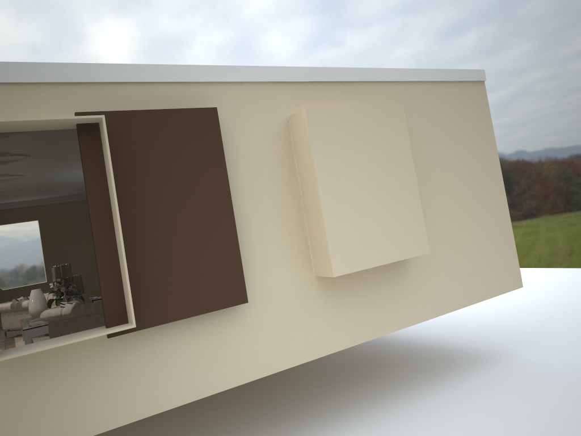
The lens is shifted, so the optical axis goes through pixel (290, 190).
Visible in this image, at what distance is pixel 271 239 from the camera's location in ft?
13.1

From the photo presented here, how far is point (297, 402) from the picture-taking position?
5140 millimetres

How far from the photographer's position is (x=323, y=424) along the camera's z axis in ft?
14.8

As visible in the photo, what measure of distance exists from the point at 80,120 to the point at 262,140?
1.42m

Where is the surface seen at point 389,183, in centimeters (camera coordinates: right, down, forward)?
(85, -7, 432)

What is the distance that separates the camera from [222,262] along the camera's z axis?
364 centimetres

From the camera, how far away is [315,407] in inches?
194

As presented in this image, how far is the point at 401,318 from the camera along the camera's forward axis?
4.56 m

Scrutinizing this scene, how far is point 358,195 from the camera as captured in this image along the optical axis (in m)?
4.14

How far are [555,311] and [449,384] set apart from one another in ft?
9.42

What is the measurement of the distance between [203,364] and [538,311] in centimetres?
537

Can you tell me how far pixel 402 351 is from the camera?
6284 mm

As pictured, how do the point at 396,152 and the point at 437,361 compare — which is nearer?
the point at 396,152

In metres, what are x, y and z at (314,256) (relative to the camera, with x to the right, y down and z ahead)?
(0.20, 0.54, 4.12)

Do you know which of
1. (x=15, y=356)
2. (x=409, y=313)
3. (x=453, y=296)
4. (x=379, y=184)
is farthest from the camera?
(x=453, y=296)

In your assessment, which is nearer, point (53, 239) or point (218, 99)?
point (218, 99)

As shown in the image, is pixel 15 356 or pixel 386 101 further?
pixel 386 101

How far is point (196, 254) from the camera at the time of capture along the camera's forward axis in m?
3.55

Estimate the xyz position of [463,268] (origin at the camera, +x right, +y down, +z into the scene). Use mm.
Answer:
(1734, 778, 5028)

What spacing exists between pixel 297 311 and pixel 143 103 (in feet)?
6.53

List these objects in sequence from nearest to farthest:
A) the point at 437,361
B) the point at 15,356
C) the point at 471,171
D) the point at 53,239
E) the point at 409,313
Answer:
the point at 15,356
the point at 409,313
the point at 471,171
the point at 437,361
the point at 53,239

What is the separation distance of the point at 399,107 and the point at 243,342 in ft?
7.92

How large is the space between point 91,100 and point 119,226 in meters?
0.93
